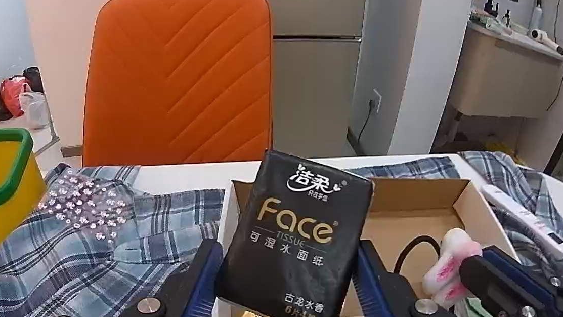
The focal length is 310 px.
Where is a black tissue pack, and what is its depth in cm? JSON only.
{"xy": [286, 267], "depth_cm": 10.8}
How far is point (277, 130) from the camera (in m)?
1.087
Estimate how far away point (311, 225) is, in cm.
11.4
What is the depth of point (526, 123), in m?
1.613
